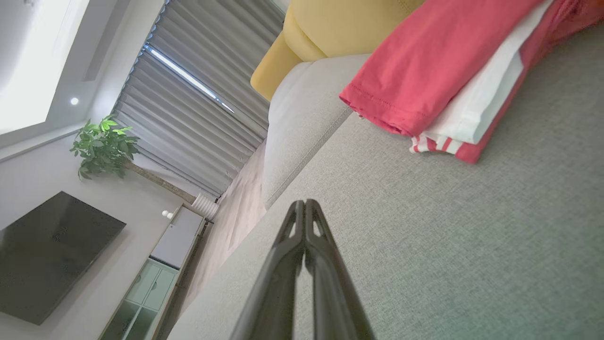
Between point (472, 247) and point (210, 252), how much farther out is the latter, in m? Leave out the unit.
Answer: 2.25
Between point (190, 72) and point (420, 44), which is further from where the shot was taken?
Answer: point (190, 72)
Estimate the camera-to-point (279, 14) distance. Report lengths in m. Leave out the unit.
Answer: 2.97
